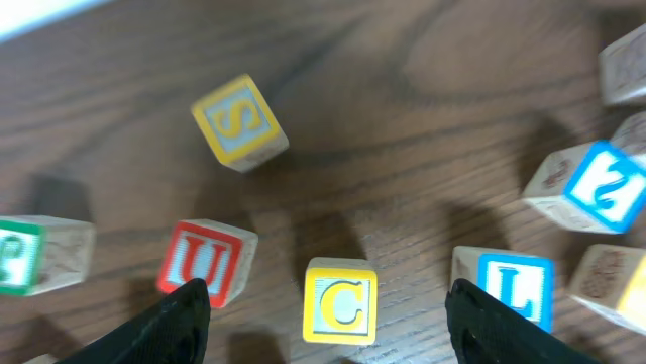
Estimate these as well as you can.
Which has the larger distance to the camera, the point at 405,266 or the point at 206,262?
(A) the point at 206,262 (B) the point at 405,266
B
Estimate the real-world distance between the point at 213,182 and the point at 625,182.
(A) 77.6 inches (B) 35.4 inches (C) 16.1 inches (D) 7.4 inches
D
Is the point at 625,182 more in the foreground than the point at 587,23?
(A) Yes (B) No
A
